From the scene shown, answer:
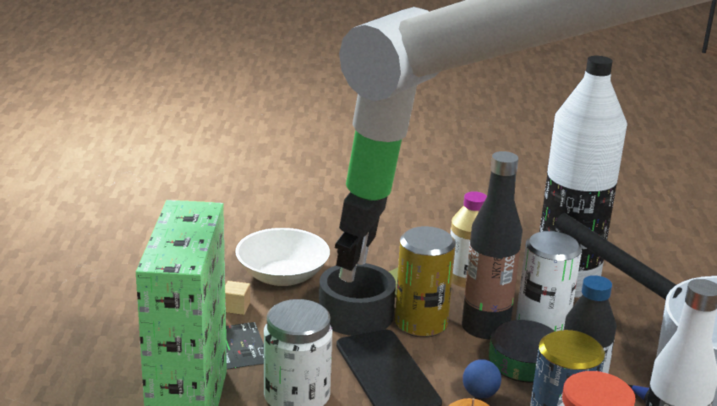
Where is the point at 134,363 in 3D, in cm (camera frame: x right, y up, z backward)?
(-25.8, -18.4, -122.2)

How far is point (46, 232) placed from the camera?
4.866 feet

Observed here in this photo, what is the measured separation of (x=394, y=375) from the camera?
3.960ft

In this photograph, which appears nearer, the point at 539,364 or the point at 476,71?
the point at 539,364

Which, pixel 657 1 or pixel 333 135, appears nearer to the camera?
pixel 657 1

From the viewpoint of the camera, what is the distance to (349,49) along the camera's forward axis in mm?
851

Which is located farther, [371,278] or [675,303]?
[371,278]

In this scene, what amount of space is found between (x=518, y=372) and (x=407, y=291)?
0.162m

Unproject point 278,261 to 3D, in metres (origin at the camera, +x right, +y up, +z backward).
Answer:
(-0.107, -0.079, -1.430)

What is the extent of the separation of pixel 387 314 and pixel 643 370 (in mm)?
309

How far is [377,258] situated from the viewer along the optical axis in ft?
4.779

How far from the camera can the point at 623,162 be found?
1770mm

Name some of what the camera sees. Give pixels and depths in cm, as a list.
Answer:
- bottle (586,160): 129.9 cm
- cube (237,297): 130.9 cm

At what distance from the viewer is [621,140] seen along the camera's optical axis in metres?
1.305

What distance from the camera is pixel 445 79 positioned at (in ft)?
6.832

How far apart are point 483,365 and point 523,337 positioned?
89 millimetres

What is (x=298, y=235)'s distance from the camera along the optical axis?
1.442 metres

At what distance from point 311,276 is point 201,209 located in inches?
11.80
